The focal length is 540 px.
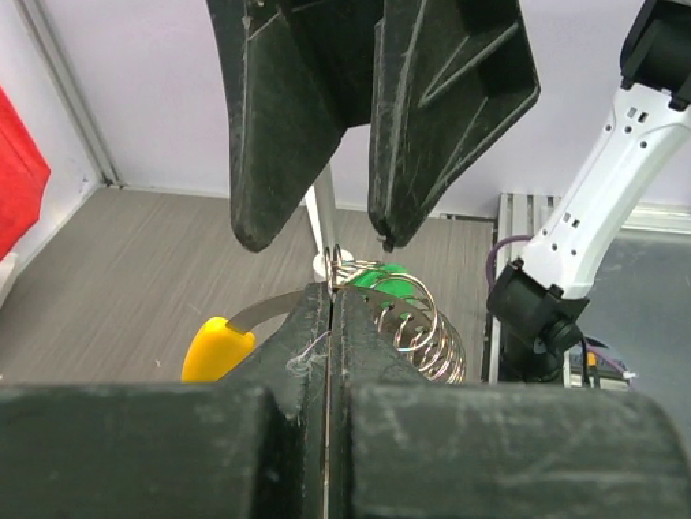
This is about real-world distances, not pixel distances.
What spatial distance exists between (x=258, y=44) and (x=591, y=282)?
0.441m

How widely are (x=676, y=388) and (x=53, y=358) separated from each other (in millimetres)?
746

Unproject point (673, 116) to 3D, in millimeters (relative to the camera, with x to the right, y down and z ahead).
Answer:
(263, -114, 424)

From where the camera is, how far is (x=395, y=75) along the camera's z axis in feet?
0.427

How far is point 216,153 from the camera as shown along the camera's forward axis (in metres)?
0.907

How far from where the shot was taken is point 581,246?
488mm

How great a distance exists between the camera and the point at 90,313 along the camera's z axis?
2.436 feet

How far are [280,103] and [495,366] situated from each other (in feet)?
1.704

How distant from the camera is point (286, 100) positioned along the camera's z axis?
17.3 cm

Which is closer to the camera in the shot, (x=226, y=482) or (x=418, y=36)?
(x=226, y=482)

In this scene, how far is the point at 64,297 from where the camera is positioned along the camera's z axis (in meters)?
0.769

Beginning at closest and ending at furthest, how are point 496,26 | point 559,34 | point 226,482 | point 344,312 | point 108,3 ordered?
point 226,482 → point 344,312 → point 496,26 → point 559,34 → point 108,3

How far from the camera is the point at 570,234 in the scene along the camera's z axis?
1.621ft

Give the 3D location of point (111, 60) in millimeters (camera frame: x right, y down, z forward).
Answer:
(-373, -316, 825)

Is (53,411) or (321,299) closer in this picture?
(53,411)

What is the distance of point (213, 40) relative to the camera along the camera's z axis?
760 millimetres

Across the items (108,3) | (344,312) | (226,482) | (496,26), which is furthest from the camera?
(108,3)

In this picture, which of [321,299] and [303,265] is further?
[303,265]

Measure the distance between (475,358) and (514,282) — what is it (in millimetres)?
142

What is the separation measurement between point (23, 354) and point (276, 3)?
69.8 cm

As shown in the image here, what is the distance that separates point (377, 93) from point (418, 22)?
0.020m

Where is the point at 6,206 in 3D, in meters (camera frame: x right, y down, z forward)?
(-0.396, -0.061, 0.608)

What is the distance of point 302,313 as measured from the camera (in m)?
0.119
